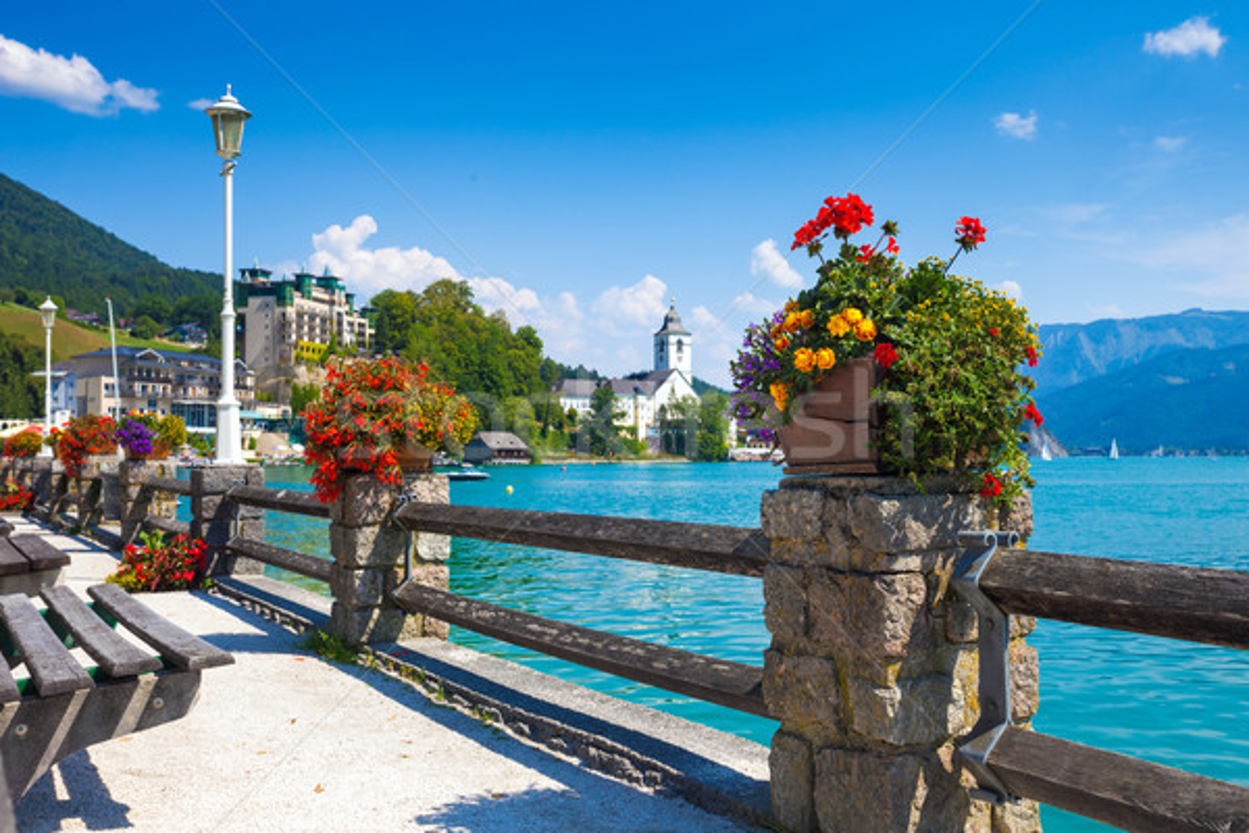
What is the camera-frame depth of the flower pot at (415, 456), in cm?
688.3
